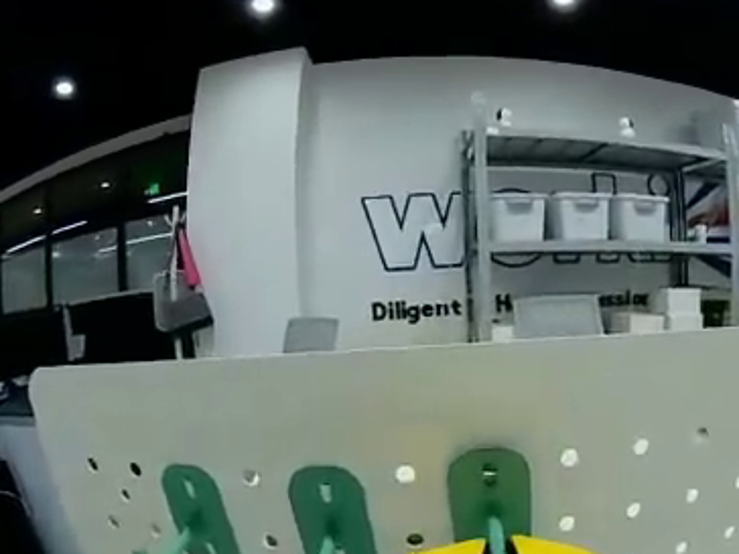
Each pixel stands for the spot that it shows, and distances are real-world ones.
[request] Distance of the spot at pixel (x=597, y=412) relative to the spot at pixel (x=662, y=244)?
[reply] 221.9 cm
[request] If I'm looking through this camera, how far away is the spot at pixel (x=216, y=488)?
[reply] 12.8 cm
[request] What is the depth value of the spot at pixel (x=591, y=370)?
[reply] 11.2 cm
